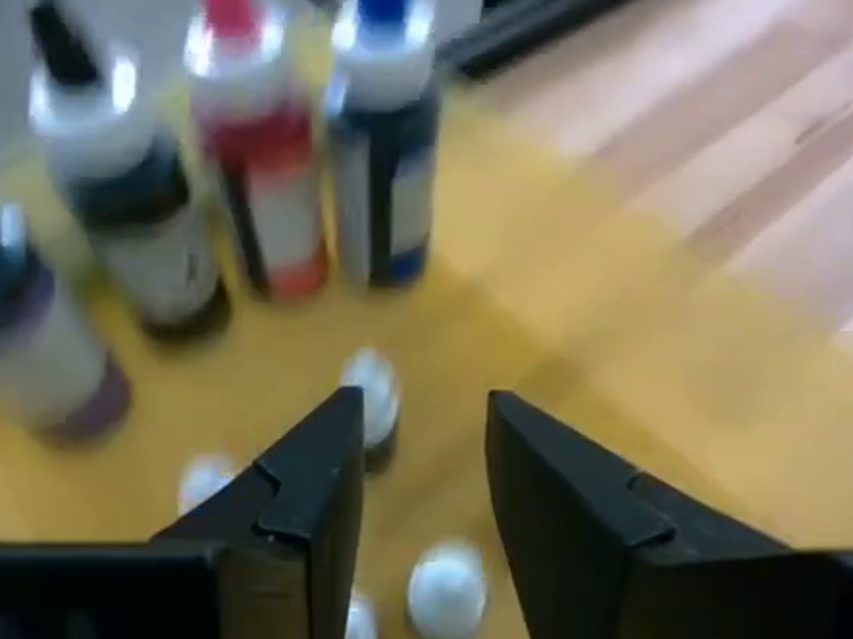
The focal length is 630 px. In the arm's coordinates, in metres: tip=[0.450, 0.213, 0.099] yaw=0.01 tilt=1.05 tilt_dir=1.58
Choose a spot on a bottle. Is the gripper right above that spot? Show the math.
Bottle: pixel (247, 93)
Spot straight below the gripper: (413, 577)
Error right in the picture: about -0.043 m
Error up in the picture: about 0.089 m
Picture right, in the arm's axes = (cos(yaw), sin(yaw)) = (cos(0.01), sin(0.01)) = (1.000, 0.010)
Picture up, in the arm's axes = (-sin(yaw), cos(yaw)) = (-0.010, 1.000)
Move = error right * picture right + error up * picture up = -0.043 * (1.000, 0.010) + 0.089 * (-0.010, 1.000) = (-0.044, 0.089) m
Target = tip + move = (0.450, 0.213) + (-0.044, 0.089) = (0.406, 0.302) m
Length of the move = sqrt((-0.044)^2 + 0.089^2) = 0.099 m
Lined up (within 0.02 m)? 0.099 >= 0.02, so no
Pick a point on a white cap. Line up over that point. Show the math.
White cap: pixel (447, 578)
Spot straight below the gripper: (413, 577)
Error right in the picture: about 0.006 m
Error up in the picture: about -0.013 m
Picture right, in the arm's axes = (cos(yaw), sin(yaw)) = (cos(0.01), sin(0.01)) = (1.000, 0.010)
Picture up, in the arm's axes = (-sin(yaw), cos(yaw)) = (-0.010, 1.000)
Move = error right * picture right + error up * picture up = 0.006 * (1.000, 0.010) + (-0.013) * (-0.010, 1.000) = (0.006, -0.013) m
Target = tip + move = (0.450, 0.213) + (0.006, -0.013) = (0.456, 0.200) m
Length of the move = sqrt(0.006^2 + (-0.013)^2) = 0.014 m
Already lined up (within 0.02 m)? 0.014 < 0.02, so yes
